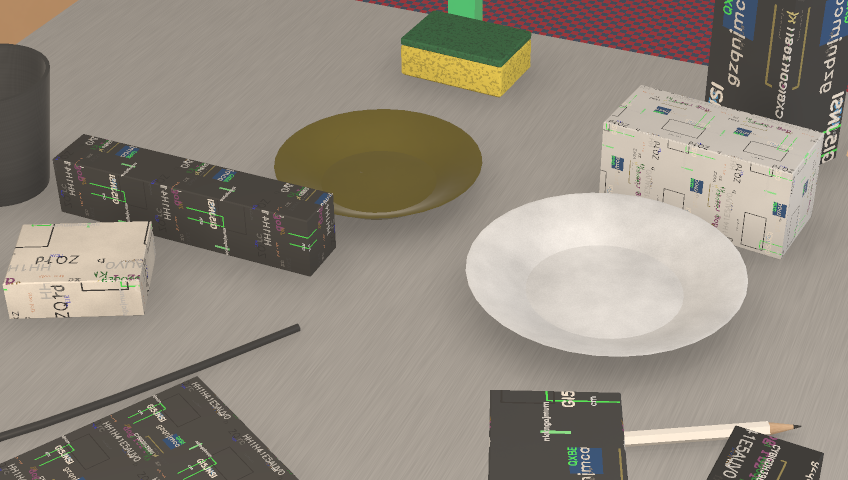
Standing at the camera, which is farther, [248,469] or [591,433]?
[248,469]

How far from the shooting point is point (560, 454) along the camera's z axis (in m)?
0.741

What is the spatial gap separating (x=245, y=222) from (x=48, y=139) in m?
0.182

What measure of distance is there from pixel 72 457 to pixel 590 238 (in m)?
0.397

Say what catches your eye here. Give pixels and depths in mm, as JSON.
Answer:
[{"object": "box", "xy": [714, 166], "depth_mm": 1022}]

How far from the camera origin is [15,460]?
0.811m

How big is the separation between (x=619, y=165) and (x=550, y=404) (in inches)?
12.95

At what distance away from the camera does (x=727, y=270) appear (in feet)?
3.261

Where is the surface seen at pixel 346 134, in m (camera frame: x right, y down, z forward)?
(-0.058, -0.079, 1.151)

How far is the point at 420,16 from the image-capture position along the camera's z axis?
134.1cm

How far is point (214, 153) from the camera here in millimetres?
1156

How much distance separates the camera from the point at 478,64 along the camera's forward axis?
3.976 ft

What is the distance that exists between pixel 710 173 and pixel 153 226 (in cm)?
38.1

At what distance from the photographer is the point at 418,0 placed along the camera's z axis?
11.387 feet

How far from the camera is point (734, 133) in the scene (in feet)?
3.400

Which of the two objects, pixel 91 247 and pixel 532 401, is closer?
pixel 532 401

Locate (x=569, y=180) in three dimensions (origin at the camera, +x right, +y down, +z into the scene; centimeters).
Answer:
(10.6, -4.3, 111.8)

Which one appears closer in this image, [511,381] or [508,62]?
[511,381]
